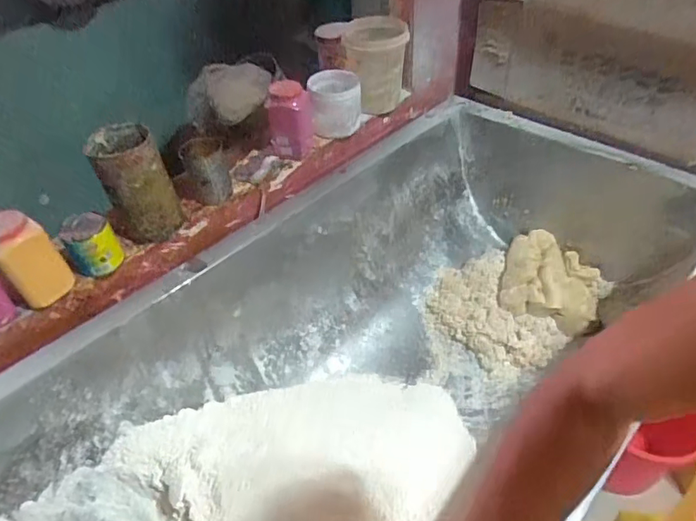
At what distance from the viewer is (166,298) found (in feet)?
2.76

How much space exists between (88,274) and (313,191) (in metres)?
0.45

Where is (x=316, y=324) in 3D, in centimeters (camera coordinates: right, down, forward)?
(-6.8, 14.0, 107.7)

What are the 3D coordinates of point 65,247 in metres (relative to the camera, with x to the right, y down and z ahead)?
(-0.444, -0.020, 0.776)

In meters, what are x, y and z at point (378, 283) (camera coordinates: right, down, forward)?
(0.073, 0.055, 1.176)

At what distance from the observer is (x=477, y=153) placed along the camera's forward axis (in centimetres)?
124.9

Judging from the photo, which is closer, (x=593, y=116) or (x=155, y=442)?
(x=155, y=442)

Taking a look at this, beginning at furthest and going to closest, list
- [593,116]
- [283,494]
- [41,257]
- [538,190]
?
[538,190], [593,116], [283,494], [41,257]

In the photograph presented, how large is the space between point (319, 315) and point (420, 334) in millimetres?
250

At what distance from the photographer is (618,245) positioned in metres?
1.15

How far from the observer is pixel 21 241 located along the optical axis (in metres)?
0.71

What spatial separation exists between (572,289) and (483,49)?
1.882ft

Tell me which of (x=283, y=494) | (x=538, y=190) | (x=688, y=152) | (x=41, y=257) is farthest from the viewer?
(x=538, y=190)

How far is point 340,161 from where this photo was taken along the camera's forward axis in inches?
41.75

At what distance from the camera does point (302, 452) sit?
0.95 metres

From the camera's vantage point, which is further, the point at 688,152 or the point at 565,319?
the point at 565,319

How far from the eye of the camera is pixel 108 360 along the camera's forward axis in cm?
79.7

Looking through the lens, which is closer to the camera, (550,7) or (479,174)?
(550,7)

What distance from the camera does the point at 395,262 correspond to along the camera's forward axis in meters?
1.20

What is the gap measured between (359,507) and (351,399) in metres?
0.27

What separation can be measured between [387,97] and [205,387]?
0.74 m

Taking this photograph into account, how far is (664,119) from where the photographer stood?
922mm

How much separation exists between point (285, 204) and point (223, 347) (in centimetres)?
30.7
